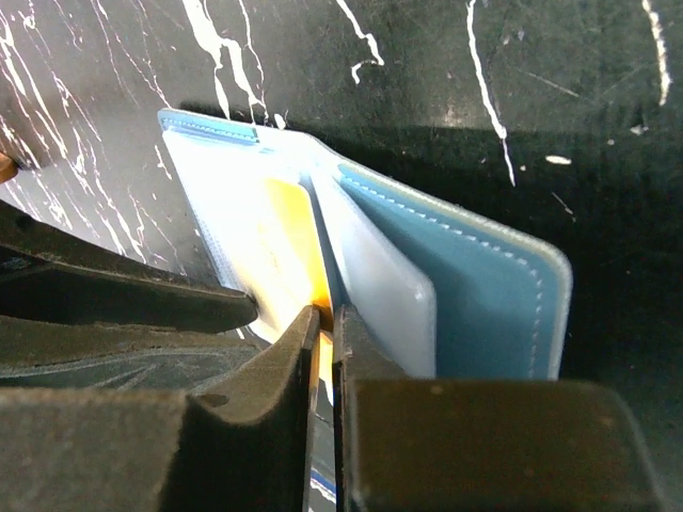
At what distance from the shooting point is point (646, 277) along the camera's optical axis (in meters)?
0.09

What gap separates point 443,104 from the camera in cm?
9.6

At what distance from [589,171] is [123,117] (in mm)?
195

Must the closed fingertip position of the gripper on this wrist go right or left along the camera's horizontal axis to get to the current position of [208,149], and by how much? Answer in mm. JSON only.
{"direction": "left", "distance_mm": 40}

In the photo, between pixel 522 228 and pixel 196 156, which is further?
pixel 196 156

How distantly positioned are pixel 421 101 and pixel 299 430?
7.2cm

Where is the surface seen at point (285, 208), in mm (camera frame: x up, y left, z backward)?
(14, 16, -137)

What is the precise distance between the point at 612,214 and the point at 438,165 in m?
0.04

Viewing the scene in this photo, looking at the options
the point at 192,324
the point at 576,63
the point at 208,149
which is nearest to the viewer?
the point at 576,63

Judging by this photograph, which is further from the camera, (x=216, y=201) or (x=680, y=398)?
(x=216, y=201)

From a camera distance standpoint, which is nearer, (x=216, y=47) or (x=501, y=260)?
(x=501, y=260)

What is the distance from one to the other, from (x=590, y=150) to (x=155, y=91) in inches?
6.12

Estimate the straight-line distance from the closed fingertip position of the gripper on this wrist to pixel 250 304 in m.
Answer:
0.05

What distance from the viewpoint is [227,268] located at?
19.5 cm

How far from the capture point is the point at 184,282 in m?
0.17

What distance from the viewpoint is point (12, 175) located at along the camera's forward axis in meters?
0.41

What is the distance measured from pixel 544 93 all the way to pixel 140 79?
0.510ft

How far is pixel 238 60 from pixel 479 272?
9.2cm

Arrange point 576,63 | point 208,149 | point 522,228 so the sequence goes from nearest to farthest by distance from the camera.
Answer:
point 576,63 < point 522,228 < point 208,149

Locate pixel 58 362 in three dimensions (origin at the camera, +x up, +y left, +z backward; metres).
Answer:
(-0.029, 0.077, -0.126)

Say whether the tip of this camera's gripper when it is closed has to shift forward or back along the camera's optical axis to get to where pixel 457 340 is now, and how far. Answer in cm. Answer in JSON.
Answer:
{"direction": "back", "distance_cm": 3.8}

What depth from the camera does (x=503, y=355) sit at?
10.4cm

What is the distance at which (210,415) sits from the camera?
41 mm

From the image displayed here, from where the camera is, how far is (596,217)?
0.09 metres

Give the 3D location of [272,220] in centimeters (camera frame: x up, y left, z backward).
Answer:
(1.1, 2.2, -14.6)

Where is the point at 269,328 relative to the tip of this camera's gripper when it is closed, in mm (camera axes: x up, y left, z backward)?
(-11, 25, -43)

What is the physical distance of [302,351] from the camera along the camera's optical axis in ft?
0.33
